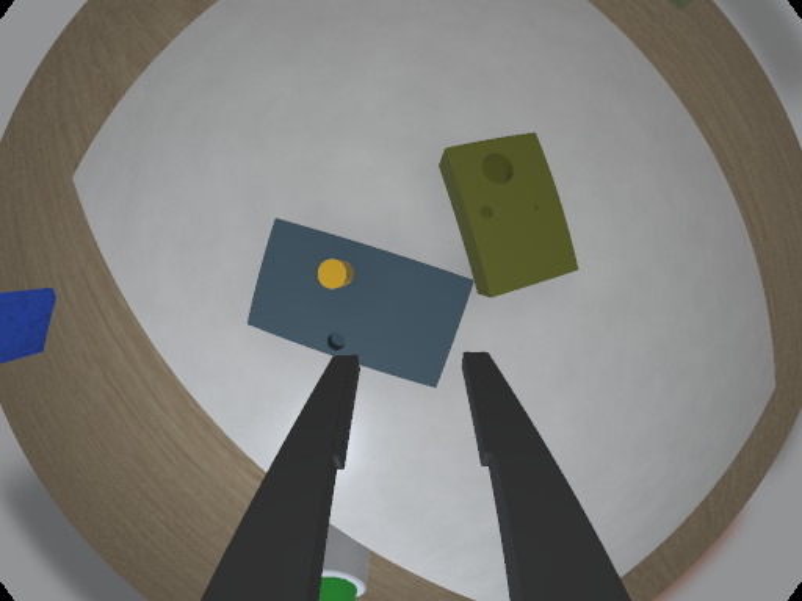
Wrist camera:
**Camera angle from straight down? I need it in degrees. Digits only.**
6

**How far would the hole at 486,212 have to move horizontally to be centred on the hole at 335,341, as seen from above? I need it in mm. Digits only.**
168

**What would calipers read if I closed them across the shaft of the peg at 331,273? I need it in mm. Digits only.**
22

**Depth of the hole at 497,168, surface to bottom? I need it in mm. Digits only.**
17

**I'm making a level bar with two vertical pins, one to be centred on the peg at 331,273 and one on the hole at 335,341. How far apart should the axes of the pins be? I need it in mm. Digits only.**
61

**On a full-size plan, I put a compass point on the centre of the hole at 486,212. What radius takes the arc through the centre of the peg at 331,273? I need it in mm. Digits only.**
131

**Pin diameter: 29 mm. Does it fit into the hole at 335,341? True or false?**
false

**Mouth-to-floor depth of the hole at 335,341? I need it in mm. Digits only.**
18

